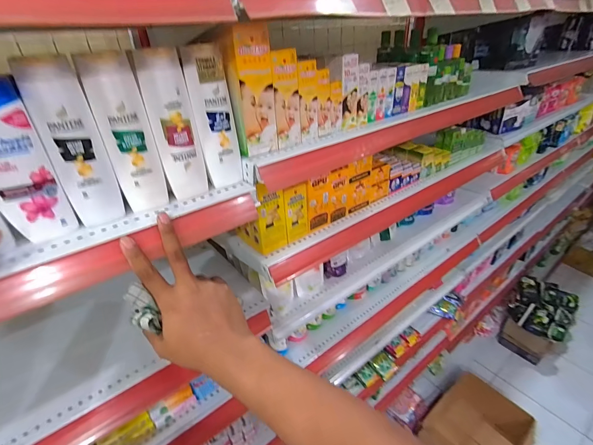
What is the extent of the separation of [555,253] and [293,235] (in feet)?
8.049

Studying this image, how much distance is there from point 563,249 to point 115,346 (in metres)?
2.843

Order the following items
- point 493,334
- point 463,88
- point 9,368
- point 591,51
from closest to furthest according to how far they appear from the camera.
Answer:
1. point 9,368
2. point 463,88
3. point 591,51
4. point 493,334

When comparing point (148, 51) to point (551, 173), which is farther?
point (551, 173)

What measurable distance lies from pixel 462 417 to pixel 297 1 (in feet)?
6.016

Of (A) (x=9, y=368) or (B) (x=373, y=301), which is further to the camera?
(B) (x=373, y=301)

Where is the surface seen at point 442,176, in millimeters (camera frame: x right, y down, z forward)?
(407, -130, 869)

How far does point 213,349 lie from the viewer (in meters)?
0.332

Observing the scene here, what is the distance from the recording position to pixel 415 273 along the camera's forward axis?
1013 mm

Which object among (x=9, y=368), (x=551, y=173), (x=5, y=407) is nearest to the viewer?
(x=5, y=407)

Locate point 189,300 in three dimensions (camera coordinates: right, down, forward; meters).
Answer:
(-0.121, 0.088, 0.352)

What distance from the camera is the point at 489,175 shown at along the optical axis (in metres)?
1.056

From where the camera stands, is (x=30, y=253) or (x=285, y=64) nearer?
(x=30, y=253)

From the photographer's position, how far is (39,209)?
0.341 meters

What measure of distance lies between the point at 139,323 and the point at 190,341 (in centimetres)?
5.9

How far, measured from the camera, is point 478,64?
37.51 inches

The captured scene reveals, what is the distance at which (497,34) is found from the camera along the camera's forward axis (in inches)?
35.36

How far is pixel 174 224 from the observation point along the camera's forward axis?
39.8 cm

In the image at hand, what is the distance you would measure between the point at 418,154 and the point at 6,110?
73.4 centimetres

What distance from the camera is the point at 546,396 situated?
156.1 cm

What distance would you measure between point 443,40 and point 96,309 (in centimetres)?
120.3

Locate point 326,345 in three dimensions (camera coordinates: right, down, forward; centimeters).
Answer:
(7.5, 30.9, 78.3)

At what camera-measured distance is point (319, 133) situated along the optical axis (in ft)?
1.765
